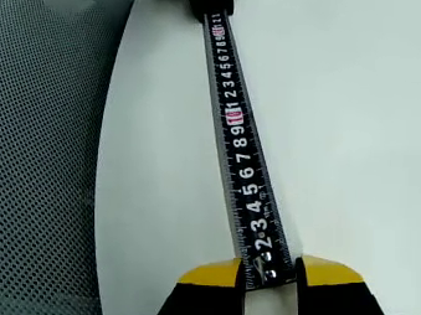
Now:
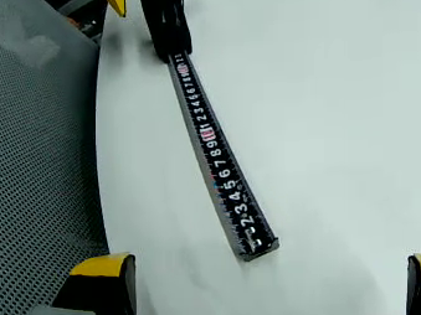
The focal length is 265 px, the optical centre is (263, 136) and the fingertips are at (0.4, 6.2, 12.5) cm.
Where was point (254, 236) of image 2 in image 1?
[268, 265]
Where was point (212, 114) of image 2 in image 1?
[244, 91]
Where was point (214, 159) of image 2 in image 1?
[236, 151]
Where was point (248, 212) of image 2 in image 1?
[267, 232]
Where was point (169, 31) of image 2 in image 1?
out of view
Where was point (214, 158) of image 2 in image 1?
[236, 149]
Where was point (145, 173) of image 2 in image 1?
[154, 148]
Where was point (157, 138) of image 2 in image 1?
[174, 108]
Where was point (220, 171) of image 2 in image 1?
[241, 169]
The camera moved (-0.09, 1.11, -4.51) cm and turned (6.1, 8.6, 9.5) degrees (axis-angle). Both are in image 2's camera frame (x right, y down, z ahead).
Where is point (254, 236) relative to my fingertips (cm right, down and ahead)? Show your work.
In image 1: (268, 265)
Lens distortion: noticeable, but triangulation still works here
Corrected for the turn = (268, 265) rotated by (-6.1, -8.6, -9.5) degrees = (252, 303)
Disparity in y = 303 - 236 = 67 px
Pixels from centre = 303 - 136 = 167 px
Depth = (focal length * move down - pixels from centre * move ahead) / disparity = (265 * 1.11 - 167 * (-4.51)) / 67 = (294.15 - (-753.17)) / 67 = 1047.32 / 67 = 15.6 cm
Right of the camera: about -0.6 cm
Down from the camera: about 6.3 cm
From the fingertips = (right, down, depth) - fingertips = (-0.6, 6.3, 15.6) - (0.4, 6.2, 12.5) = (-1.0, 0.1, 3.1) cm
Is that point where the fingertips would close? no
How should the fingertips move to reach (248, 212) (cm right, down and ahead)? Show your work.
In image 1: (267, 232)
Lens distortion: small
Corrected for the turn = (267, 232) rotated by (-6.1, -8.6, -9.5) degrees = (246, 267)
Disparity in y = 267 - 212 = 55 px
Pixels from centre = 267 - 136 = 131 px
Depth = (focal length * move down - pixels from centre * move ahead) / disparity = (265 * 1.11 - 131 * (-4.51)) / 55 = (294.15 - (-590.81)) / 55 = 884.96 / 55 = 16.1 cm
Right of the camera: about -0.9 cm
Down from the camera: about 4.8 cm
From the fingertips = (right, down, depth) - fingertips = (-0.9, 4.8, 16.1) - (0.4, 6.2, 12.5) = (-1.3, -1.4, 3.6) cm
Is that point where the fingertips would close? no
